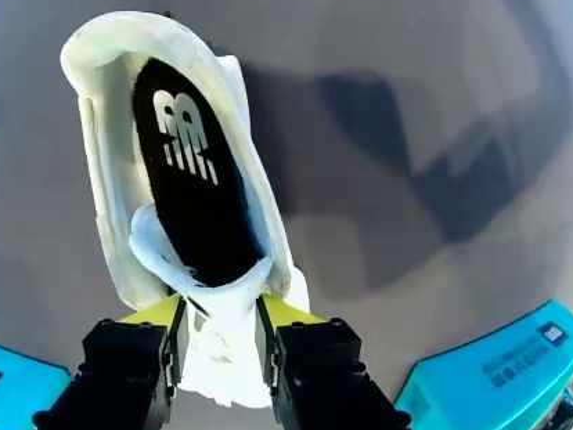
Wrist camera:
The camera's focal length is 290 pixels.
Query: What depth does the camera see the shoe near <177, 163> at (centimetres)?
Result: about 16.0 cm
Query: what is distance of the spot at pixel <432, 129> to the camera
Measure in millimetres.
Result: about 223 mm
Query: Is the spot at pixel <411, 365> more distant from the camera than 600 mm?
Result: no
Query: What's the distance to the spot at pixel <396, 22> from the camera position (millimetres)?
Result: about 194 mm
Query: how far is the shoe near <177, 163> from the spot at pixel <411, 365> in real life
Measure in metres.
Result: about 0.341 m
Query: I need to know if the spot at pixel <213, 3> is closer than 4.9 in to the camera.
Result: no
